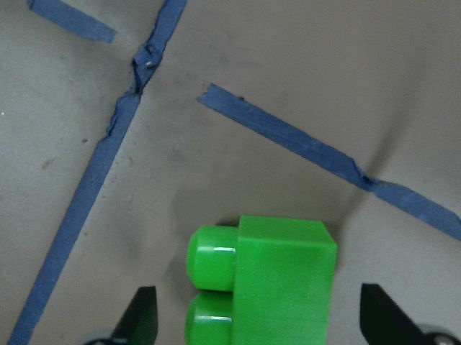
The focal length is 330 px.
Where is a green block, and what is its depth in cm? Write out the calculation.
Pixel: (274, 262)
Endpoints: (191, 279), (331, 283)
Span in pixels = sqrt((331 - 191)^2 + (283 - 279)^2) = 140 px
Physical span ≈ 5.5 cm
Distance = focal length * physical span / span in pixels = 330 * 5.5 / 140 = 13.0 cm
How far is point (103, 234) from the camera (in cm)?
16.1
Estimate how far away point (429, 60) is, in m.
0.140
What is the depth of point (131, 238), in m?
0.161
